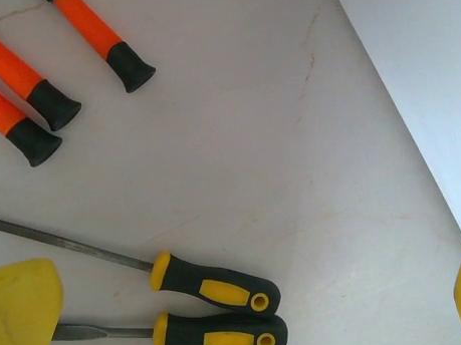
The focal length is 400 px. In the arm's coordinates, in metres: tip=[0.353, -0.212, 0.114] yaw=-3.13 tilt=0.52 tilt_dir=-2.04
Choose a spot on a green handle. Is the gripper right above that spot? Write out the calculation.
Green handle: at (222, 333)
Where the gripper would land: (206, 207)
Gap right in the picture: about 0.005 m
Gap up in the picture: about -0.055 m
Picture right, in the arm's axes = (cos(yaw), sin(yaw)) = (cos(-3.13), sin(-3.13)) = (-1.000, -0.012)
Picture up, in the arm's axes = (-sin(yaw), cos(yaw)) = (0.012, -1.000)
Move = gap right * picture right + gap up * picture up = 0.005 * (-1.000, -0.012) + (-0.055) * (0.012, -1.000) = (-0.006, 0.055) m
Goal = tip + move = (0.353, -0.212) + (-0.006, 0.055) = (0.347, -0.157) m
Distance to move = sqrt((-0.006)^2 + 0.055^2) = 0.055 m
Lined up (within 0.02 m)? 0.055 >= 0.02, so no
